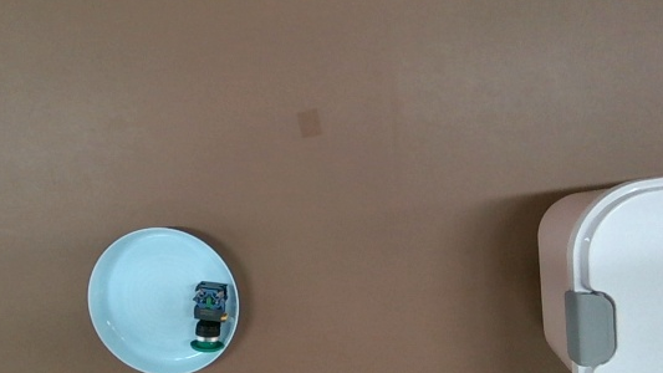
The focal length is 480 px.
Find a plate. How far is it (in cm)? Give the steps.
Location: (147, 274)
Endpoints: (88, 302), (236, 302)
Size in the image = 236 - 88 = 148 px
Real size ~ 18.1 cm
Distance from the camera = focal length * real size / size in the image = 480 * 18.1 / 148 = 58.7 cm
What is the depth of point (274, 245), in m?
0.570
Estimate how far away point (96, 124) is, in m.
0.564
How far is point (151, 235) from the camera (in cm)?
57.5
